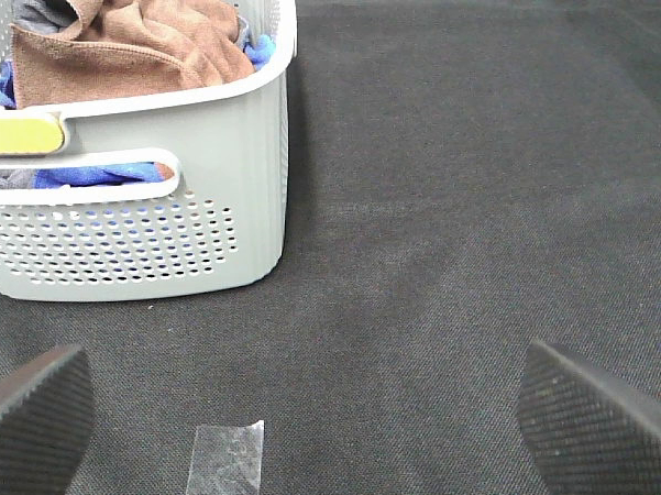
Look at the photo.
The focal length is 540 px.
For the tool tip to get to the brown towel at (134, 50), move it 12.8 cm left, 6.0 cm up and 34.8 cm forward.
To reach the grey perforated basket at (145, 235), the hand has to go left.
